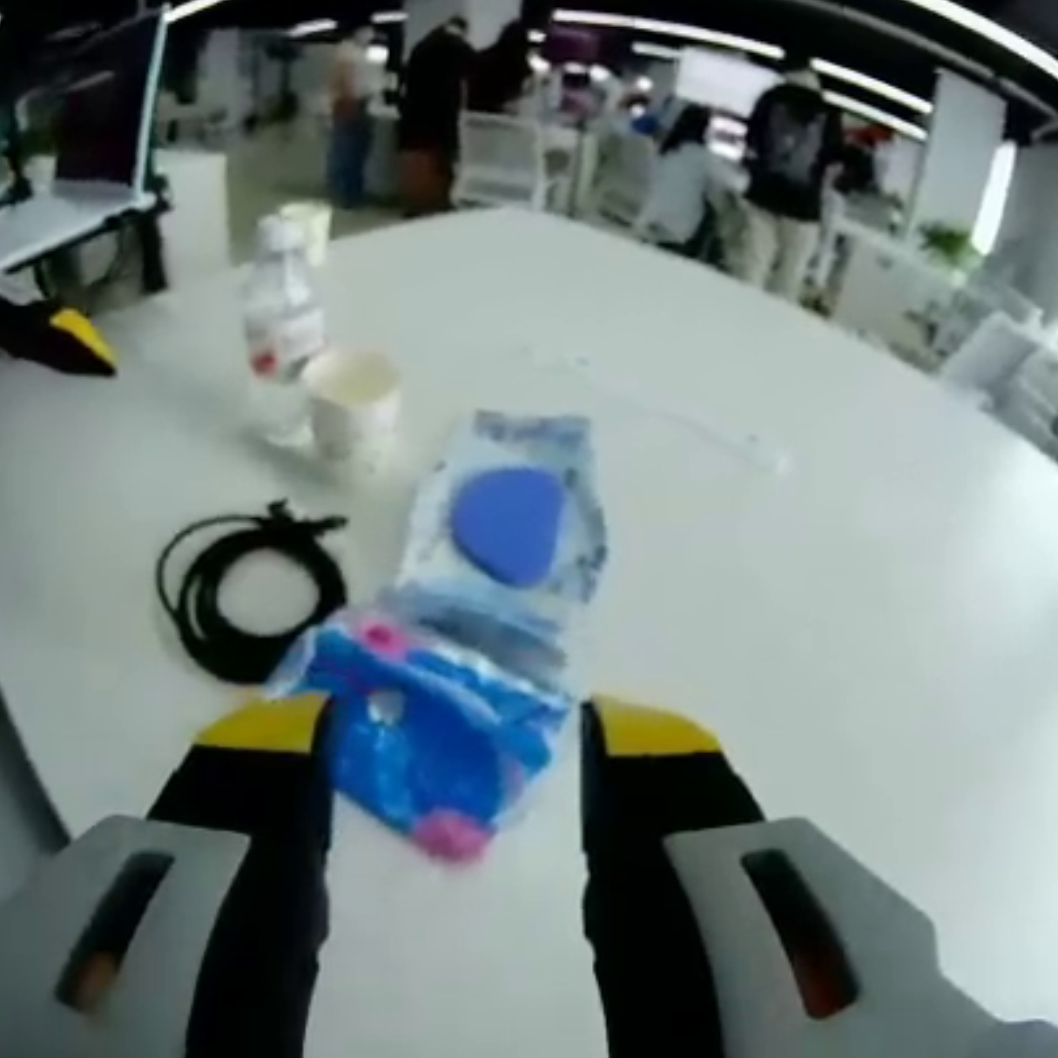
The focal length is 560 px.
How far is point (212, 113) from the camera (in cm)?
411.9
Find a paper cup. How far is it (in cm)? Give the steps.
Pixel: (353, 385)
Opposite edges: (312, 408), (398, 408)
Size in pixels = 398 - 312 = 86 px
True size ~ 5.6 cm
Depth = focal length * true size / size in pixels = 560 * 5.6 / 86 = 36.5 cm
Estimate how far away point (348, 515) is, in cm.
37.5
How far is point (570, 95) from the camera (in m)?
2.962
